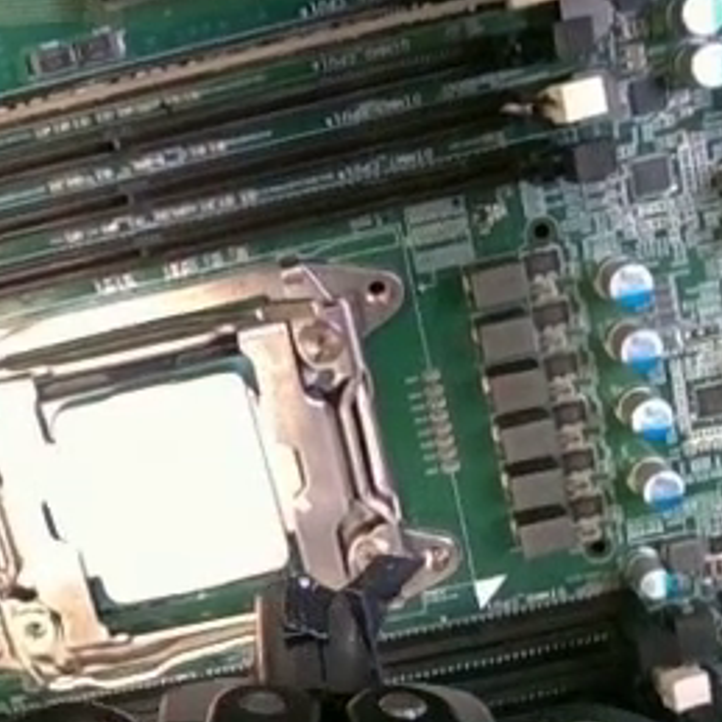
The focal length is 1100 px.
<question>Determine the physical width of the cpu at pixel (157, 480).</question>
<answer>approximately 4.3 centimeters</answer>
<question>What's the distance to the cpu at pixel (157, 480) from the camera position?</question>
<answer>approximately 21.1 centimeters</answer>
